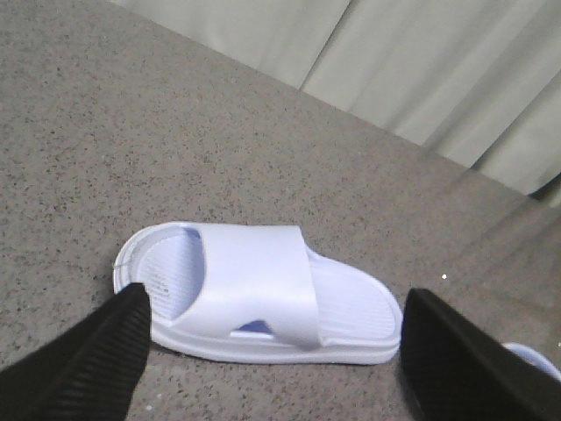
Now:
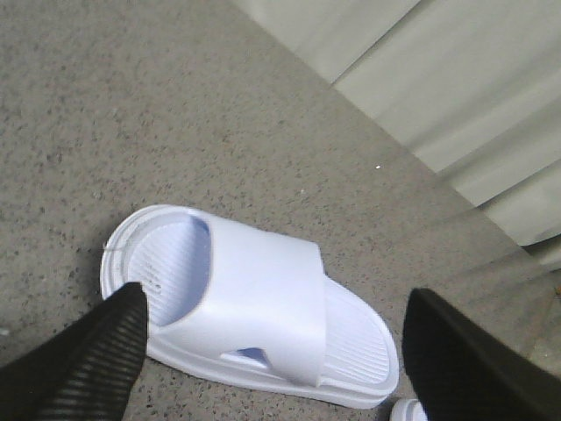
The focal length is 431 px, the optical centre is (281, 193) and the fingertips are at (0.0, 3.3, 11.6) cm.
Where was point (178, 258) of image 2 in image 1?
[179, 265]
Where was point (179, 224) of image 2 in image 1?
[175, 238]
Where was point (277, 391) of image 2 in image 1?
[294, 361]
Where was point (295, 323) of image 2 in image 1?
[287, 292]
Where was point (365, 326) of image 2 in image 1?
[367, 292]
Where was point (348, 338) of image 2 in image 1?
[350, 305]
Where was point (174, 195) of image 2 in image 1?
[169, 216]
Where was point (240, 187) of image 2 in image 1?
[227, 198]
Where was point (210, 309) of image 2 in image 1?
[211, 296]
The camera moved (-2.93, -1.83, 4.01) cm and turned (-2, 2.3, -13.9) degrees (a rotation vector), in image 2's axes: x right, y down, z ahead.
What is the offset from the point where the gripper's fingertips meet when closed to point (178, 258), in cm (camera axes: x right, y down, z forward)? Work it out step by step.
In image 1: (179, 265)
Lens distortion: small
With the camera's turn undone = (179, 265) rotated by (2, -2.3, 13.9) degrees = (149, 222)
Shift in y = 222 - 258 = -36 px
Pixels from centre = 222 - 193 = 29 px
Depth = (focal length · move down - pixels from centre · move ahead) / shift = (431 · (-1.83) - 29 · 4.01) / (-36) = (-788.73 - 116.29) / (-36) = -905.02 / (-36) = 25.1 cm
Right of the camera = (x - centre x) · depth / focal length = (178 - 281) · 25.1 / 431 = -6.0 cm
Down from the camera = (y - centre y) · depth / focal length = (258 - 193) · 25.1 / 431 = 3.8 cm
Offset = (right, down, depth) - fingertips = (-6.0, 3.8, 25.1) - (0.0, 3.3, 11.6) = (-6.0, 0.5, 13.5) cm
Between the fingers? no
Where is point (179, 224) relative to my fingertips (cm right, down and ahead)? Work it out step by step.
In image 1: (175, 238)
Lens distortion: small
With the camera's turn undone = (175, 238) rotated by (2, -2.3, 13.9) degrees = (151, 194)
Shift in y = 194 - 224 = -30 px
Pixels from centre = 194 - 193 = 1 px
Depth = (focal length · move down - pixels from centre · move ahead) / shift = (431 · (-1.83) - 1 · 4.01) / (-30) = (-788.73 - 4.01) / (-30) = -792.74 / (-30) = 26.4 cm
Right of the camera = (x - centre x) · depth / focal length = (179 - 281) · 26.4 / 431 = -6.2 cm
Down from the camera = (y - centre y) · depth / focal length = (224 - 193) · 26.4 / 431 = 1.9 cm
Offset = (right, down, depth) - fingertips = (-6.2, 1.9, 26.4) - (0.0, 3.3, 11.6) = (-6.2, -1.4, 14.8) cm
Between the fingers? no
